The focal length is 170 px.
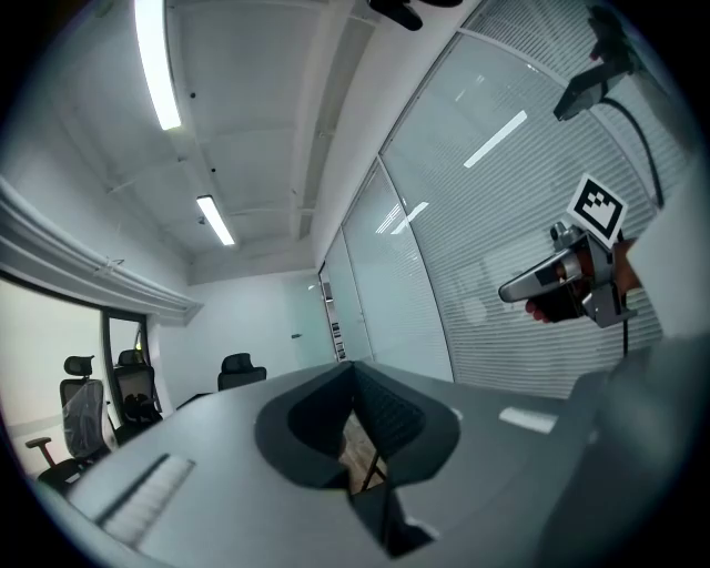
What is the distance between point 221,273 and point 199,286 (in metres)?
0.56

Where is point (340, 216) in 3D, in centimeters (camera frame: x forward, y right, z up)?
(201.2, -13.4, 78.6)

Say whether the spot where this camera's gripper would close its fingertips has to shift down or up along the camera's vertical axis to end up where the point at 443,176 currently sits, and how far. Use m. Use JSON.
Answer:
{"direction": "up", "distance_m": 0.593}

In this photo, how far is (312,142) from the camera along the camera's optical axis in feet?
5.58

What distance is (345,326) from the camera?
2486 millimetres

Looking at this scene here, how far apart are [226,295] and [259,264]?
929 millimetres

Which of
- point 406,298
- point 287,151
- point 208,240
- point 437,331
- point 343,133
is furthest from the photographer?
point 208,240

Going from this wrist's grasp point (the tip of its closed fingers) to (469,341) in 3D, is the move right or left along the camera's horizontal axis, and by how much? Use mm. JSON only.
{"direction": "right", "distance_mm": 602}

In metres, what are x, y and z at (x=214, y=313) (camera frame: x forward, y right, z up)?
(2.771, -2.703, -0.670)

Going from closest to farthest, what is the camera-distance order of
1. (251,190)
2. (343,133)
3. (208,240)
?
(343,133) < (251,190) < (208,240)

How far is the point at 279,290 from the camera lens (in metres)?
3.33

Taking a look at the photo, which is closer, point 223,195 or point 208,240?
point 223,195

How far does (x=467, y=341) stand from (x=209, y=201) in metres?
2.64

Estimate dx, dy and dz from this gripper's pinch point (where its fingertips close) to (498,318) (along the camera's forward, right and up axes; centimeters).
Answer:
(48.0, 64.4, -12.0)

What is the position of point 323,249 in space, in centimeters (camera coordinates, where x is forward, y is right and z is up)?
(292.9, -48.7, 54.9)

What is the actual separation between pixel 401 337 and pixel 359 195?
4.411 feet

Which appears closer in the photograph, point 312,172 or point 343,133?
point 343,133

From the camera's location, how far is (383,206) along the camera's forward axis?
1.23m

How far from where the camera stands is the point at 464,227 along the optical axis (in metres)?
0.69

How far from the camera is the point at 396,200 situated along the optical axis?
1.08 meters

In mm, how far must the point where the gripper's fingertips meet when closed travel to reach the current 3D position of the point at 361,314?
1821

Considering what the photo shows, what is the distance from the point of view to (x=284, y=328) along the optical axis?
316.3 cm

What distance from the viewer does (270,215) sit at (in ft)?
9.50

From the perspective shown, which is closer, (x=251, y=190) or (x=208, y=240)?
(x=251, y=190)

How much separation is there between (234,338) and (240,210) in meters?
2.40

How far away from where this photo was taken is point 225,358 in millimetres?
1166

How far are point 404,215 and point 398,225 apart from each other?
8.5cm
